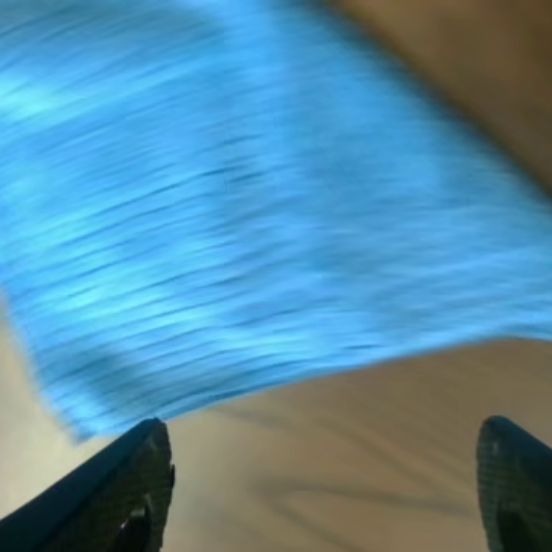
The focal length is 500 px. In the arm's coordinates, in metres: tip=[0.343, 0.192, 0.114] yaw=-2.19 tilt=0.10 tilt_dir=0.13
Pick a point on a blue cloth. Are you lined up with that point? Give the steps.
Blue cloth: at (241, 224)
Going straight down, the gripper lands at: (338, 255)
Offset right in the image ≈ -0.041 m
Offset up in the image ≈ 0.013 m
Image right, in the arm's axes = (cos(yaw), sin(yaw)) = (cos(-2.19), sin(-2.19)) = (-0.580, -0.814)
Image up, in the arm's axes = (-sin(yaw), cos(yaw)) = (0.814, -0.580)
Move = offset right × image right + offset up × image up = -0.041 × (-0.580, -0.814) + 0.013 × (0.814, -0.580) = (0.034, 0.026) m
New position = tip + move = (0.343, 0.192) + (0.034, 0.026) = (0.377, 0.218) m
Length of the move = √(0.034² + 0.026²) = 0.043 m
Lined up (within 0.02 m)? 0.043 ≥ 0.02, so no
